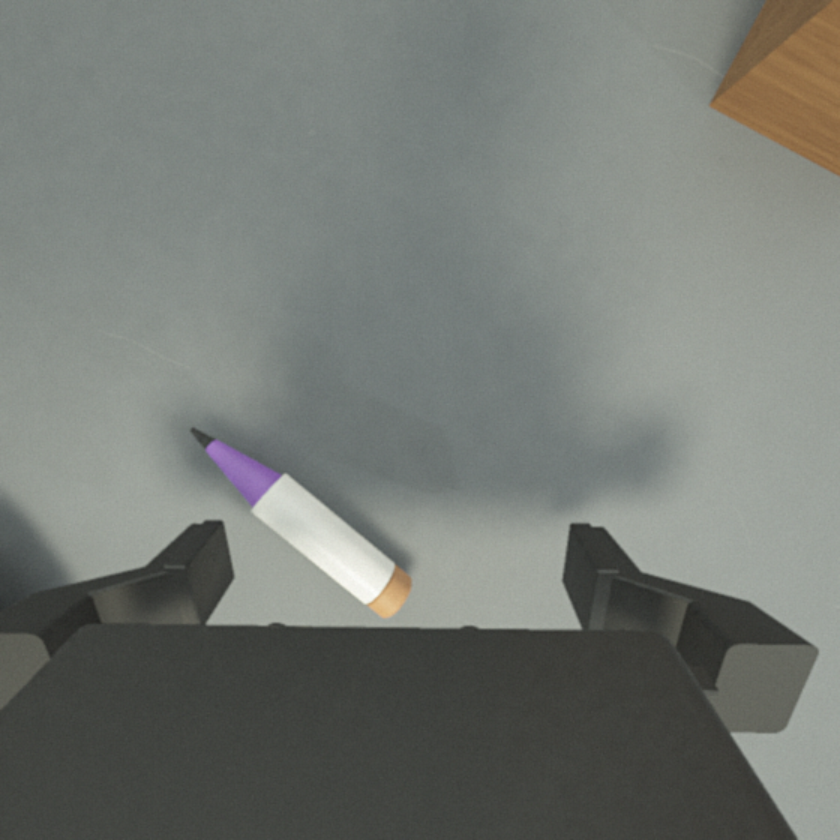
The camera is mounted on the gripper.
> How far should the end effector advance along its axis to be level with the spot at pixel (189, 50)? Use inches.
Around 1.9 in
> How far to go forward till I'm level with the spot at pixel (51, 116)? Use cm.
Around 4.7 cm
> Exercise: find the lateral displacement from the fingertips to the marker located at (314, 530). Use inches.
Left: 1.1 in
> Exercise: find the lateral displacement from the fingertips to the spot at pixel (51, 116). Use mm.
Left: 108 mm
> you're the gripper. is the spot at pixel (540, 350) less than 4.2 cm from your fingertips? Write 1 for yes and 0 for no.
0
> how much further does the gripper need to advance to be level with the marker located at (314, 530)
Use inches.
Around 0.4 in
